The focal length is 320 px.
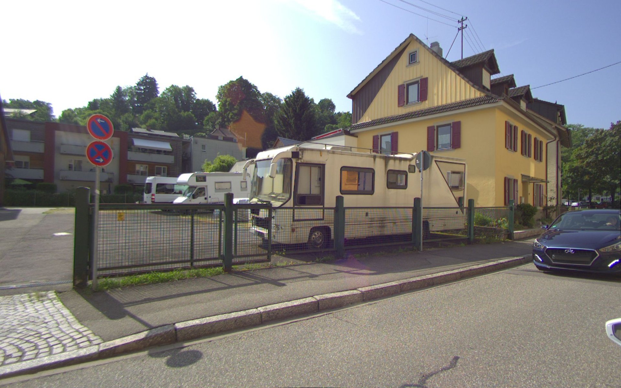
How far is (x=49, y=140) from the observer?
38.0 metres

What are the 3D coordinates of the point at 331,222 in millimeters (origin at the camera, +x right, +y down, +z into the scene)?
(492, 658, 8351)

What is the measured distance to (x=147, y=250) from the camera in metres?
8.79

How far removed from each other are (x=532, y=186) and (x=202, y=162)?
47487mm

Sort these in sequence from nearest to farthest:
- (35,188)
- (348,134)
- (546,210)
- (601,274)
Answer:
(601,274) → (348,134) → (546,210) → (35,188)

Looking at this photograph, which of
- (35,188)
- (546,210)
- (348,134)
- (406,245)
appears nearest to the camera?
(406,245)

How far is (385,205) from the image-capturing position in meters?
9.29

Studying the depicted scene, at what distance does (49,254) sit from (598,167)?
247ft

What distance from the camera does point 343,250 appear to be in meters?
8.30

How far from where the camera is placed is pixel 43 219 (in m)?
16.4

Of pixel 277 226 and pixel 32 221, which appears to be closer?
pixel 277 226

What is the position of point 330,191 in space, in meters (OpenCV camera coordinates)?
(0.52, -0.13, 9.43)

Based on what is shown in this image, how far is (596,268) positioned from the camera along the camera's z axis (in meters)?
7.42

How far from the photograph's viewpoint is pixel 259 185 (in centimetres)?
1052

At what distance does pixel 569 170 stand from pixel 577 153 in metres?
3.61

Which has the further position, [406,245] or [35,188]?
[35,188]

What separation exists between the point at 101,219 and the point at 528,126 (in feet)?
81.8

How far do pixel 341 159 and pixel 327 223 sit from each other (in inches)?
75.0

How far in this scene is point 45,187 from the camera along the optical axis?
3553cm

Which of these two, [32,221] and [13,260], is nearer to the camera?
[13,260]

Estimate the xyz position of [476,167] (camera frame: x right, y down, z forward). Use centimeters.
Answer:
(785, -133, 1530)

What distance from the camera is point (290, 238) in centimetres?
882

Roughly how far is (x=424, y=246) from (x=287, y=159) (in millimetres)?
5263
